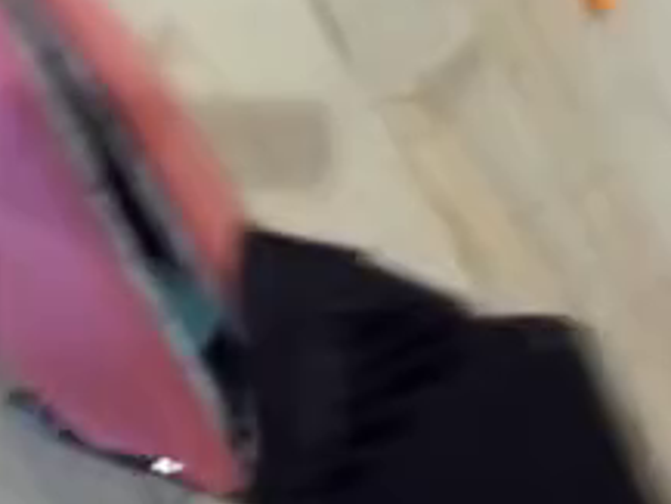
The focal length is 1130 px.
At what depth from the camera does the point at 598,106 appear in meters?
0.424

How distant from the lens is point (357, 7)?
1.275ft

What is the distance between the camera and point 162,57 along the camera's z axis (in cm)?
36.8

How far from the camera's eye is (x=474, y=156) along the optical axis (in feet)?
1.347

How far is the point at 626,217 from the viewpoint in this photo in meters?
0.434

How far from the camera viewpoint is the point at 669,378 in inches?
17.66

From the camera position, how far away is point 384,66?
39.5 cm

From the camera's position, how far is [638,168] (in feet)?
1.420

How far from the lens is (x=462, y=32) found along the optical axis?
1.321 feet
